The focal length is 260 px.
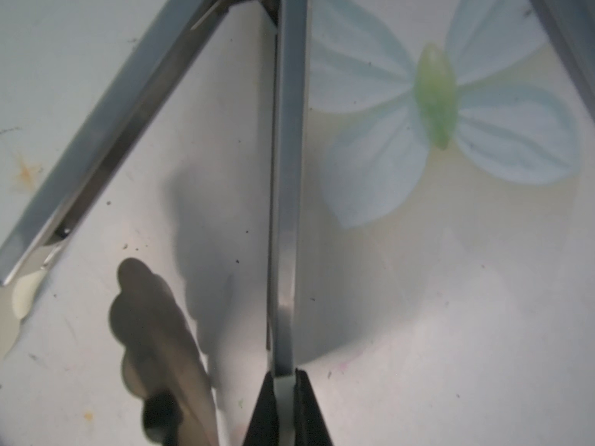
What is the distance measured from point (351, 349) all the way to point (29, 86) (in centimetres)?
16.4

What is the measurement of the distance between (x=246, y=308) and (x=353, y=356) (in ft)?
0.152

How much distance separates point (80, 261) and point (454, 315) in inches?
6.04

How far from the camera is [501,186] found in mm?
97

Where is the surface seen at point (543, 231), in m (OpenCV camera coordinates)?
(0.086, 0.003, 0.098)

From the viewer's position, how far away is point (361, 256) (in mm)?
101

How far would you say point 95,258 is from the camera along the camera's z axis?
0.105 m

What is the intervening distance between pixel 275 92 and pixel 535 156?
0.304ft

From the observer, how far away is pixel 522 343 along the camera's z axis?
101 mm

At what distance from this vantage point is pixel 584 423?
103mm

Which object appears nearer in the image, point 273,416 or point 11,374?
point 273,416

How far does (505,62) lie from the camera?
94 millimetres

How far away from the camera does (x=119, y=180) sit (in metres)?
0.102

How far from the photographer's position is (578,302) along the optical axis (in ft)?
0.326

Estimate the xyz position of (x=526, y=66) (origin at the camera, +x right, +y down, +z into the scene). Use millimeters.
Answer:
(75, -48, 93)

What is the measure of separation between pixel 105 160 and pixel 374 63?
0.108 m

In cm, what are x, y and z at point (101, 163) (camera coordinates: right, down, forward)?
(-8.0, -2.2, 10.1)

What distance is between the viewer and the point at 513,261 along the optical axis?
9.9 cm

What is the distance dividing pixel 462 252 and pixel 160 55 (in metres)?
0.129

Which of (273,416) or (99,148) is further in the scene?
(99,148)

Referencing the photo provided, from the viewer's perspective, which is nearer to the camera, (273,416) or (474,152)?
(273,416)
